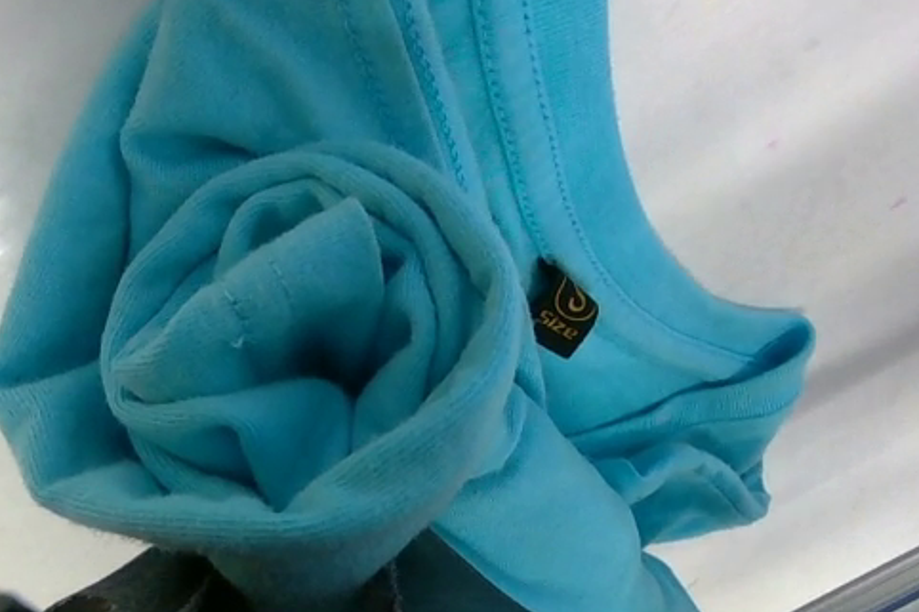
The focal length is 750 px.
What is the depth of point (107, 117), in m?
0.11
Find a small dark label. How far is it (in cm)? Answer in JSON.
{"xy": [563, 311], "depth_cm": 16.0}
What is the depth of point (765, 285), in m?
0.19
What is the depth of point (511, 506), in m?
0.15
